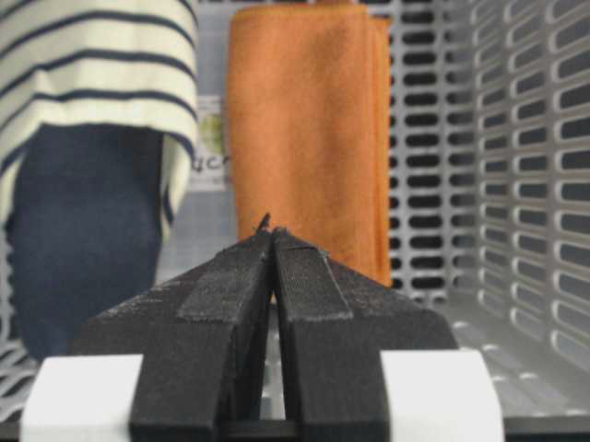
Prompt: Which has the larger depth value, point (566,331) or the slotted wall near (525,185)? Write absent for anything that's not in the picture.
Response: the slotted wall near (525,185)

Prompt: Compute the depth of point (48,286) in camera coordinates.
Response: 0.310 meters

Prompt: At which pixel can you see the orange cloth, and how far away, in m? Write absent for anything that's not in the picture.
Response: (305,138), 0.313 meters

